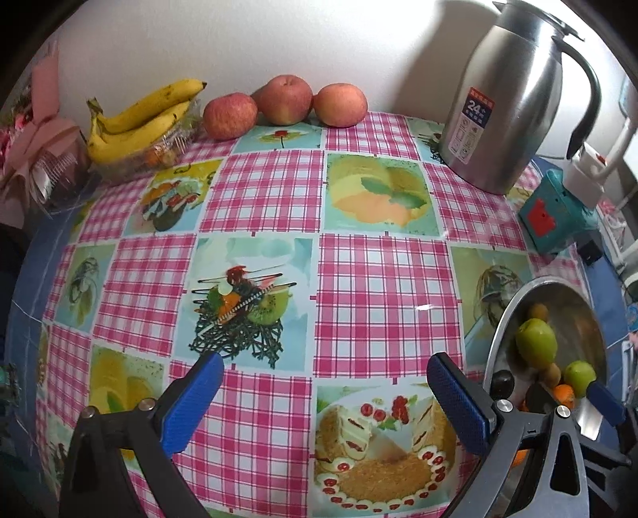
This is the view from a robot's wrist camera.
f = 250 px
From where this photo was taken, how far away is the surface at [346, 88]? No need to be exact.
0.25 meters.
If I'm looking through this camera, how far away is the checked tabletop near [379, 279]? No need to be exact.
0.20 meters.
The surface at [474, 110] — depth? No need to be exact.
0.18 meters.
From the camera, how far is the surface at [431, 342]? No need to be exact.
0.18 meters.
